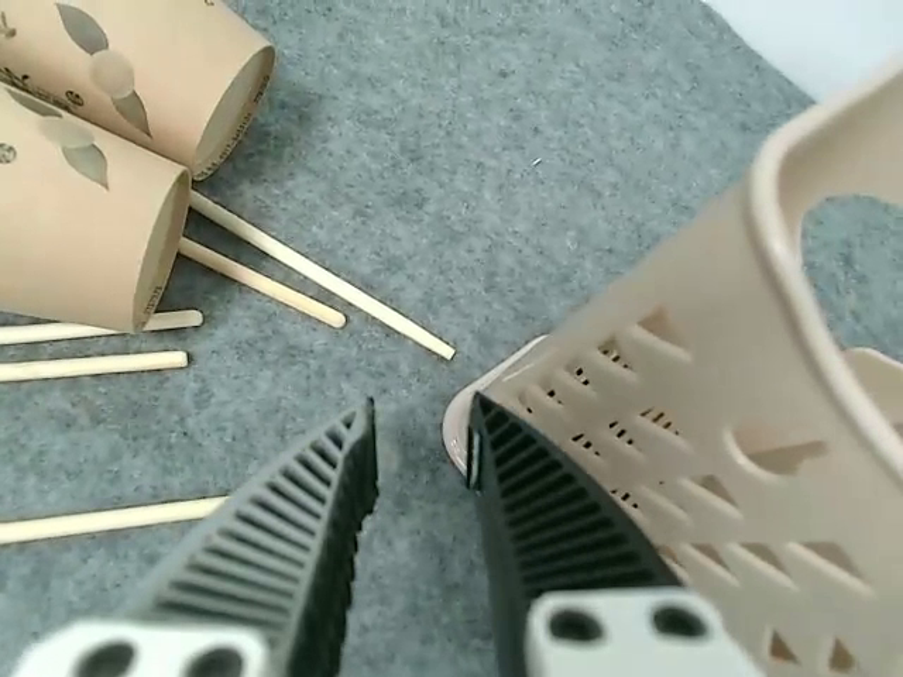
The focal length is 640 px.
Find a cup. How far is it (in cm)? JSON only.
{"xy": [92, 205], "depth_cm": 14.8}
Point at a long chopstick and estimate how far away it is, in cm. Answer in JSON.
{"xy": [202, 205], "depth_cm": 19.6}
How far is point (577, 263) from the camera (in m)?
0.236
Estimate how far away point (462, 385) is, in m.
0.212
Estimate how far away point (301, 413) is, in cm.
19.4
